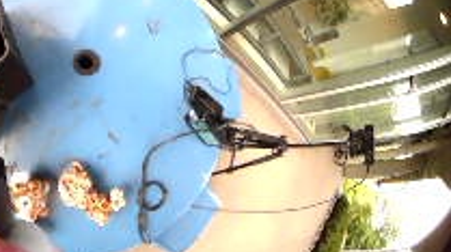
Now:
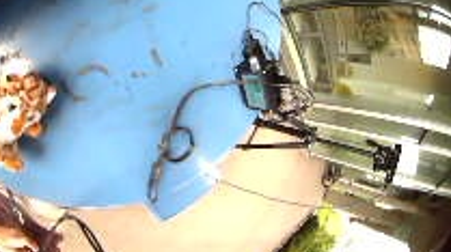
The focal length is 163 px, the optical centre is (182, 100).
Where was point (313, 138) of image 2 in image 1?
[286, 143]
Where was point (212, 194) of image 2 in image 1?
[225, 216]
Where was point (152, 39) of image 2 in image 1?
[106, 125]
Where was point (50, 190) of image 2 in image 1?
[69, 248]
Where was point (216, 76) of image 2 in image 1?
[167, 133]
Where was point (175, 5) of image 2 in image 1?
[116, 90]
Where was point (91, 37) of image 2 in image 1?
[62, 138]
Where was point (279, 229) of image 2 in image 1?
[309, 223]
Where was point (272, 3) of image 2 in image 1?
[208, 41]
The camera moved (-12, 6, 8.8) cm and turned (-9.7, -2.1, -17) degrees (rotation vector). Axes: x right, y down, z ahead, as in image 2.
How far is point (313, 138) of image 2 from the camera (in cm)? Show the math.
Match in image 1: (286, 143)
Lens distortion: too large to triangulate
Depth by eye ≈ 51.0 cm
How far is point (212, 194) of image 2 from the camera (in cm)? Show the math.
Match in image 1: (225, 216)
Lens distortion: too large to triangulate
Depth by eye ≈ 128.7 cm
